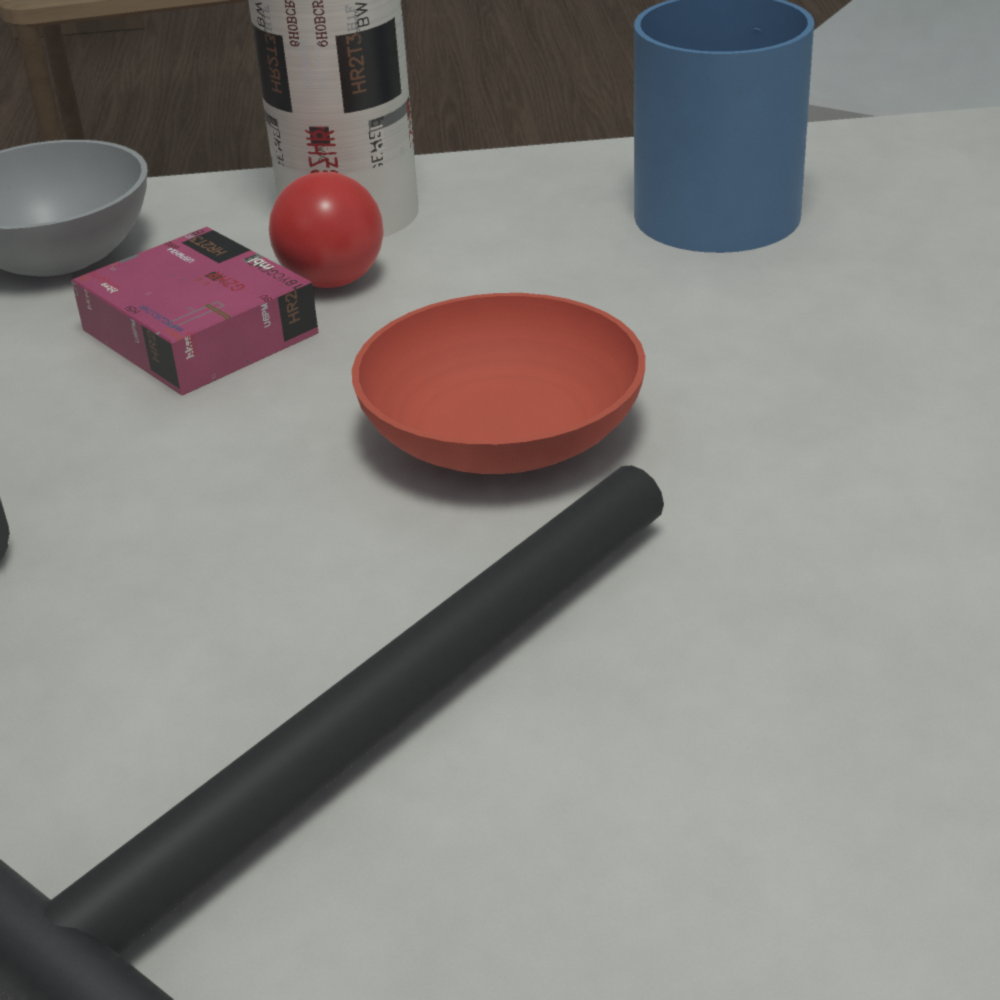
| range to the ball at (326, 229) | 75.0 centimeters. |
| distance between the mug at (720, 122) and the box at (196, 308) | 26.7 centimeters. |
| the mug at (720, 122) depth estimate | 75.8 centimeters. |
| farther from lens, the bowl at (64, 193) or the box at (196, 308) | The bowl. |
| the spot at (569, 342) depth (from camera) | 69.6 centimeters. |
| the spot at (419, 139) range from camera | 268.3 centimeters. |
| deeper object, the spot at (949, 138) vs the spot at (696, 350) | The spot at (949, 138). |
| Distance (the ball at (326, 229), the bowl at (64, 193)) | 19.3 centimeters. |
